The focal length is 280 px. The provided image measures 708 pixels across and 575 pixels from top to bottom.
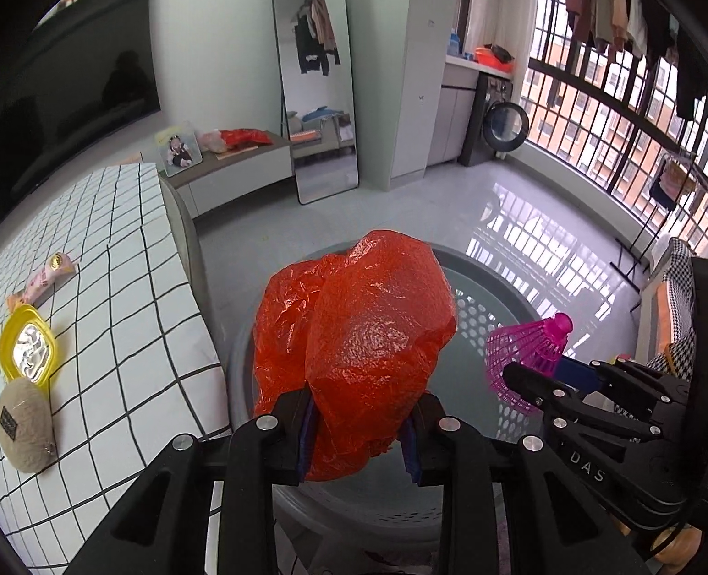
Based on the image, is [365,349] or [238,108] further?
[238,108]

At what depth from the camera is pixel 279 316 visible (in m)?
0.118

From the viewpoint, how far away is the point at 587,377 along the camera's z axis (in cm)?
12.6

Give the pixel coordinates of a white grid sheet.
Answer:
[114,287]

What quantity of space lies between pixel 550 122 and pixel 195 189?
9.554 feet

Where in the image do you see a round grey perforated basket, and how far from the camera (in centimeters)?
[477, 314], 27.2 centimeters

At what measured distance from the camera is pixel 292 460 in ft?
0.209

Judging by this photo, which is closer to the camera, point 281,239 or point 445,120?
point 281,239

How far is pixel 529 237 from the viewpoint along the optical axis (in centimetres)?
149.1

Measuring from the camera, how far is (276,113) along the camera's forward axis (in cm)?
126.7

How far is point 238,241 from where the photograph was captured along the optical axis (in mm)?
1297

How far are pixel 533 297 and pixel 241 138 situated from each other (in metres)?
1.606

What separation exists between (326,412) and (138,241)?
0.263m

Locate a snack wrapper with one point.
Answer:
(42, 280)

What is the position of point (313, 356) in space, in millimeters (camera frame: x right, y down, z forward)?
(-13, 22, 87)

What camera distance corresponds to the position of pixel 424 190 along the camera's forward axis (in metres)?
1.695

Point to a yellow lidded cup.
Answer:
(27, 351)

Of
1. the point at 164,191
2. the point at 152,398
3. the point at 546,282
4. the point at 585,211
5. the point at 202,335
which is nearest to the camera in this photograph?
the point at 152,398

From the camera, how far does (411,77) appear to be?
1.128 meters

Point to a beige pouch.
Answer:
[22, 423]

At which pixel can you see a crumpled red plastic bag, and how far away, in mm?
(357, 331), 84 mm

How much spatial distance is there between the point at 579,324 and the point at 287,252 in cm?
149.1

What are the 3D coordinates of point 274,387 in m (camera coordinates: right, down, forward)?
(-0.034, 0.043, 0.112)
